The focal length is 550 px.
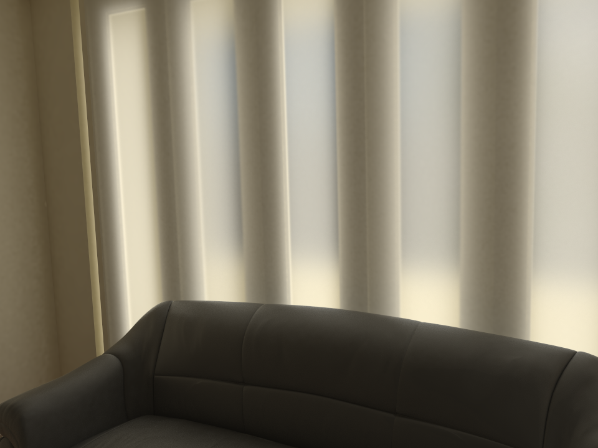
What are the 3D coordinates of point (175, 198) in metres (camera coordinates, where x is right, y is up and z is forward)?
(-0.66, 0.14, 2.97)

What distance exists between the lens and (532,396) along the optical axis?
186 centimetres

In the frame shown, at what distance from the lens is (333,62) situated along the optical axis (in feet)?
8.04

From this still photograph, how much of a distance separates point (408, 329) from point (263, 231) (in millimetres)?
922

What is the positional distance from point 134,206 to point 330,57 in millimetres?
1410

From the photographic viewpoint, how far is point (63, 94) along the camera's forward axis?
3.31m

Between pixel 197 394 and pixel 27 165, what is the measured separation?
1.87 m

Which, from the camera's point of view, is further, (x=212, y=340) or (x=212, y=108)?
(x=212, y=108)

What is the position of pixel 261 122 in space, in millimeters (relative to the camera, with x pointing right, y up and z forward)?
(-181, 488, 2663)

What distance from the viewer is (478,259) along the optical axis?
88.6 inches

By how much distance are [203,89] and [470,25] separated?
4.35 feet

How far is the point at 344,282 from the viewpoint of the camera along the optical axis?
255 centimetres

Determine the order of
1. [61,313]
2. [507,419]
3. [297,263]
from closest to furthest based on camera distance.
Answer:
[507,419]
[297,263]
[61,313]

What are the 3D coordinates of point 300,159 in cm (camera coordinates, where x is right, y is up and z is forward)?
(1, 30, 259)

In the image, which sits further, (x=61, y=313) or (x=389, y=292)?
(x=61, y=313)

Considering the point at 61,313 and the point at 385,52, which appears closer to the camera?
the point at 385,52

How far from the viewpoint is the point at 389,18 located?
2.31 meters

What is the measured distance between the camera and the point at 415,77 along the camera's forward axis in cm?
228

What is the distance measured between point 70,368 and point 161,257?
114cm

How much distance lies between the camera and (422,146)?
231 centimetres

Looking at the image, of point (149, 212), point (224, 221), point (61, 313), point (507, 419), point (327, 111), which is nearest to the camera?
point (507, 419)

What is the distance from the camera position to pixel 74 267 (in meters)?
3.45

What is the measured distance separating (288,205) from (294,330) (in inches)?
25.1
